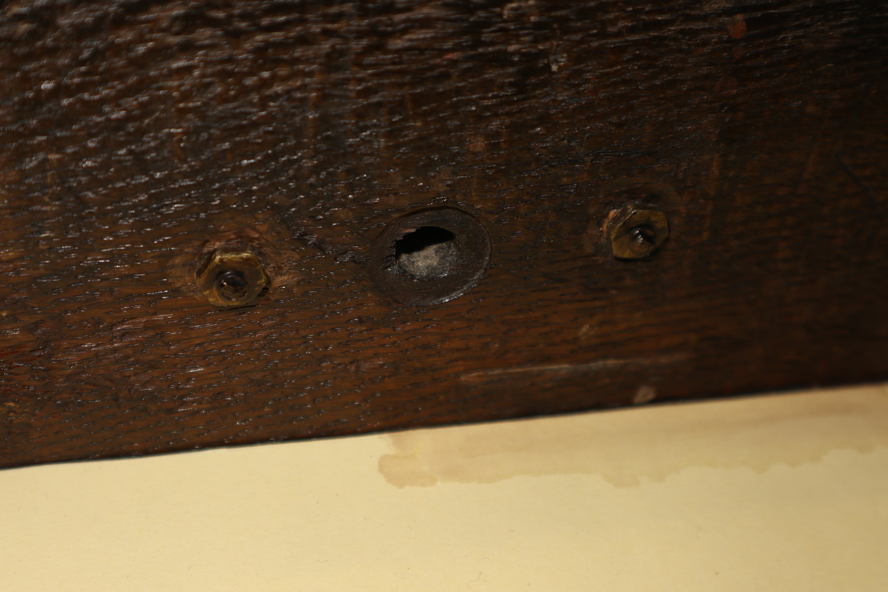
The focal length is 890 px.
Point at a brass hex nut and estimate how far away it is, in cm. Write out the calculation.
Position in the image: (232, 279)
Edge pixels: (195, 275), (270, 281)
Span in pixels = sqrt((270 - 195)**2 + (281 - 275)**2) = 75 px
Physical span ~ 1.1 cm
Distance from the camera = focal length * physical span / span in pixels = 890 * 1.1 / 75 = 13.1 cm
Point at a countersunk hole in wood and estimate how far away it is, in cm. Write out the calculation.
Position in the image: (430, 256)
Edge pixels: (370, 274), (489, 238)
Span in pixels = sqrt((489 - 370)**2 + (274 - 238)**2) = 124 px
Physical span ~ 2.0 cm
Distance from the camera = focal length * physical span / span in pixels = 890 * 2.0 / 124 = 14.4 cm
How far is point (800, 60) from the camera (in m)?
0.136
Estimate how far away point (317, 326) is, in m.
0.143
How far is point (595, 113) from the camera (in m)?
0.133
